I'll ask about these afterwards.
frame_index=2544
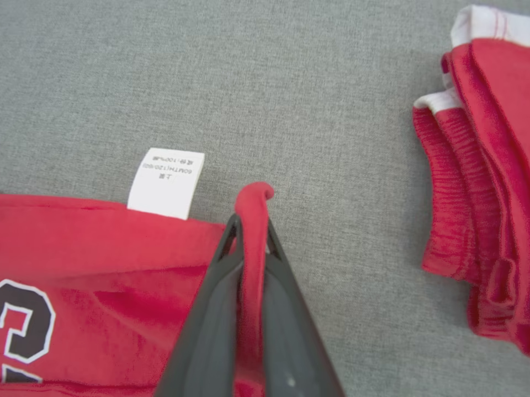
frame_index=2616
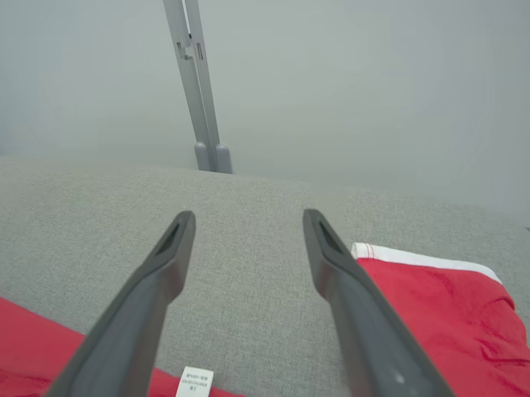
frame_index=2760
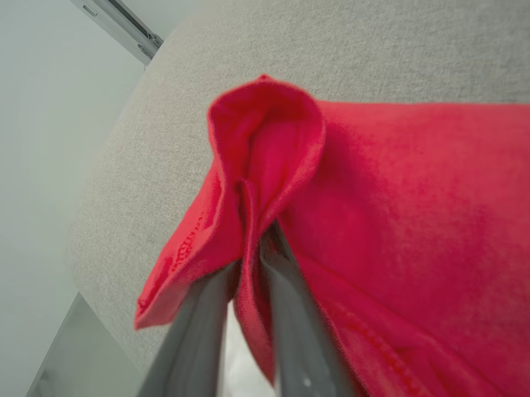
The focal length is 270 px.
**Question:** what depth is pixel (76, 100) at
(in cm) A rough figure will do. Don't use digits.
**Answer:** Seventy-four centimetres

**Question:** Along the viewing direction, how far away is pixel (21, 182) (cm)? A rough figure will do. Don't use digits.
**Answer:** Sixty-nine centimetres

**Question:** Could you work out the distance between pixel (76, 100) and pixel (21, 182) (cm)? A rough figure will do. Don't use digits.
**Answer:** Twenty-eight centimetres

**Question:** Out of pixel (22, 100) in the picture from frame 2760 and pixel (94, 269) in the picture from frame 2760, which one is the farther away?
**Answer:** Pixel (22, 100) in the picture from frame 2760

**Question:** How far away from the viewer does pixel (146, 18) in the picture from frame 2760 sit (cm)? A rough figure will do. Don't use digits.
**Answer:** Ninety-five centimetres

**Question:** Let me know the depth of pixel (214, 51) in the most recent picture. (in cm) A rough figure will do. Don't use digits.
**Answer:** Thirty-six centimetres

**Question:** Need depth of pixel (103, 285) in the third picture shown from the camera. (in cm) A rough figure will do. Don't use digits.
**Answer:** Twenty-nine centimetres

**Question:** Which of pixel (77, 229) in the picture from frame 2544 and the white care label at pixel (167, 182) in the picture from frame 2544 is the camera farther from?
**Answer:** Pixel (77, 229) in the picture from frame 2544

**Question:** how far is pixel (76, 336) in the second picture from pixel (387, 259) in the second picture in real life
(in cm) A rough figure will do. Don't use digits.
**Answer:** Thirty-three centimetres

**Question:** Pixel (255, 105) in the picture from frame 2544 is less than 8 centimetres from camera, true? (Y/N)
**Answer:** N

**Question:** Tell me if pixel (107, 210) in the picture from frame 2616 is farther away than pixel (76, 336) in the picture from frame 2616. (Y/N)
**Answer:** Y

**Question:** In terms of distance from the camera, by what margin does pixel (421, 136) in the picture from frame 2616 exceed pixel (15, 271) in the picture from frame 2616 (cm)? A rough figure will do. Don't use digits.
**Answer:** Thirty-two centimetres

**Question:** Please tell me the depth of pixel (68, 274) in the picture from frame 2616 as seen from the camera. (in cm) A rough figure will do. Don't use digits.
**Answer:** Thirty-two centimetres

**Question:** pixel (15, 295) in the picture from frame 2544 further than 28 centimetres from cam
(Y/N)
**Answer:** N

